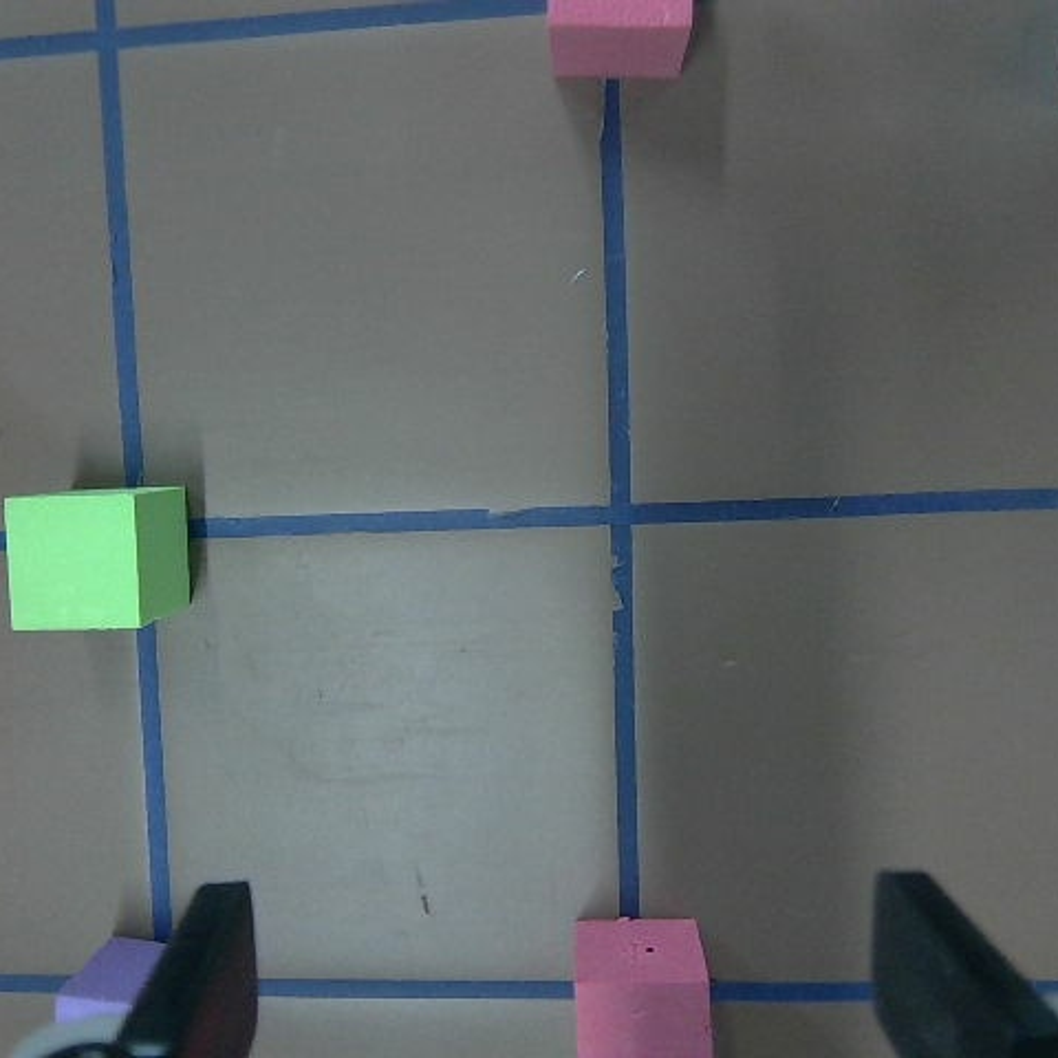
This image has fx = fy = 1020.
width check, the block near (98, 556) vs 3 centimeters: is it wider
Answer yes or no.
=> yes
